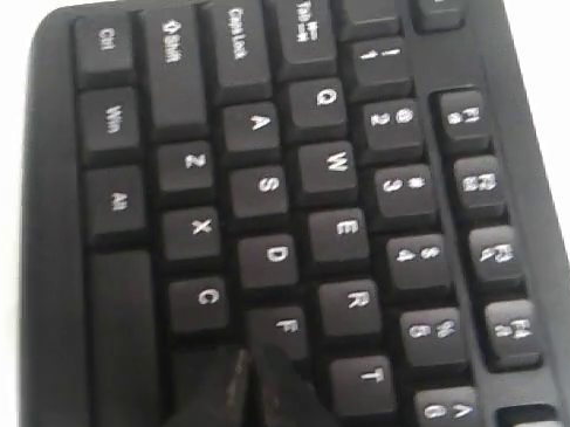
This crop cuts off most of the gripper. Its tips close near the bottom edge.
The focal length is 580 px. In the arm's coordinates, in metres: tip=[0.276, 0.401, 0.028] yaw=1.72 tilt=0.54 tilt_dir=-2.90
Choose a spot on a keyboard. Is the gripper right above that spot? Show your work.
Keyboard: at (308, 178)
Where the gripper would land: (252, 412)
Offset right in the image ≈ 0.014 m
Offset up in the image ≈ 0.060 m
Image right, in the arm's axes = (cos(yaw), sin(yaw)) = (cos(1.72), sin(1.72)) = (-0.149, 0.989)
Image up, in the arm's axes = (-sin(yaw), cos(yaw)) = (-0.989, -0.149)
Move = offset right × image right + offset up × image up = 0.014 × (-0.149, 0.989) + 0.060 × (-0.989, -0.149) = (-0.061, 0.005) m
Target = tip + move = (0.276, 0.401) + (-0.061, 0.005) = (0.215, 0.406) m
Distance to move = √((-0.061)² + 0.005²) = 0.061 m
Lined up (within 0.02 m)? 0.061 ≥ 0.02, so no
